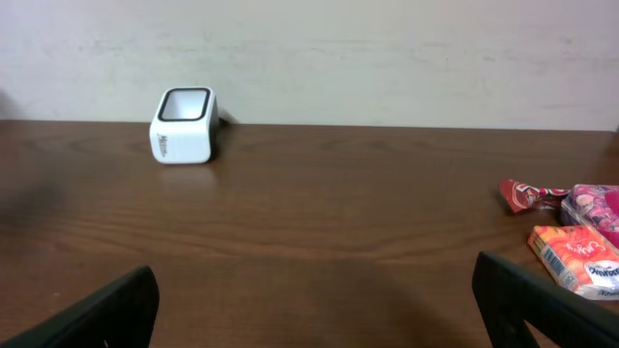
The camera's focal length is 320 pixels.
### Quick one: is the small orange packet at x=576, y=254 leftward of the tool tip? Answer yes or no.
no

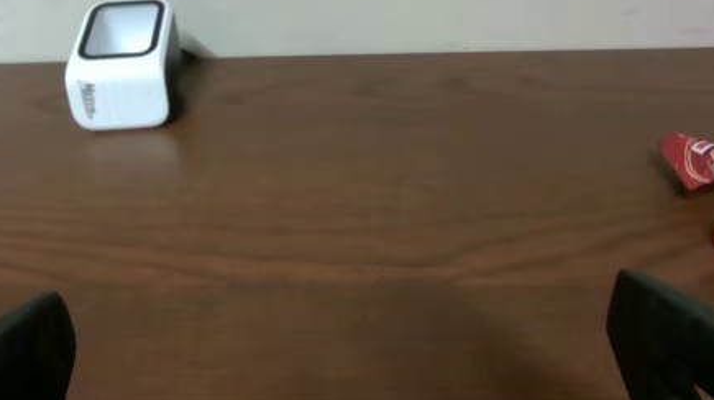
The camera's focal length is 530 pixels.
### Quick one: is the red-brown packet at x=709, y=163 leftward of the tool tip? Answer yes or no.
no

